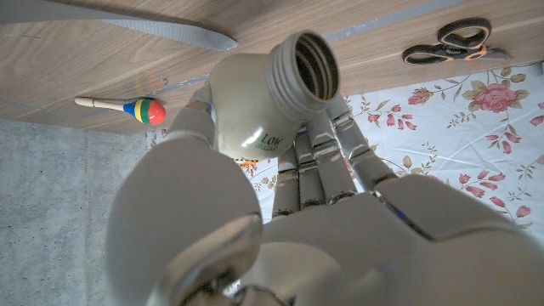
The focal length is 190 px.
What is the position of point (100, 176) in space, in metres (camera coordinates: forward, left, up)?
(0.801, 0.708, -0.071)

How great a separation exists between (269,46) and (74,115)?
0.65 metres

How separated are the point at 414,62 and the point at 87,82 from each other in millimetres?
612

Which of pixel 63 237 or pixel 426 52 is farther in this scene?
pixel 63 237

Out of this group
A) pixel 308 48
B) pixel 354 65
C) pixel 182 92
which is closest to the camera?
pixel 308 48

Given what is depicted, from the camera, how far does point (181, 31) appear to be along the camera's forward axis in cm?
24.1

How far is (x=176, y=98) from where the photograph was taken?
469mm

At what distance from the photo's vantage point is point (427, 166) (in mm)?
429

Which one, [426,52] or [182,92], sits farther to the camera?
[182,92]

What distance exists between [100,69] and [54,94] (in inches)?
8.17

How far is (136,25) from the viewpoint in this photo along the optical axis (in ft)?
0.75

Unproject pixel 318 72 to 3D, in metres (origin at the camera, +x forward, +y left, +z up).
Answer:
(0.105, -0.028, 0.043)

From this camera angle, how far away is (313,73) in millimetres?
105

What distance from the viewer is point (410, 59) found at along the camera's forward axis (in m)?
0.32

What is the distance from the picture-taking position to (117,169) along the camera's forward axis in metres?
0.86

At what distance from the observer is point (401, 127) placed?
0.45 metres

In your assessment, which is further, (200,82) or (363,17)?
(200,82)

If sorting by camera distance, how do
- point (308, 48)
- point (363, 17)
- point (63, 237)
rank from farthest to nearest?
1. point (63, 237)
2. point (363, 17)
3. point (308, 48)

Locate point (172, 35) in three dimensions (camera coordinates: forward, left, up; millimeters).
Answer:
(248, 126, 148)

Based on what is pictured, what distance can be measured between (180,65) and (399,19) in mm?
330

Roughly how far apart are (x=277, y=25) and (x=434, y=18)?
202 millimetres

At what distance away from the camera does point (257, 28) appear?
0.803 feet

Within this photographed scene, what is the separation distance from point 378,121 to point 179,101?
511mm
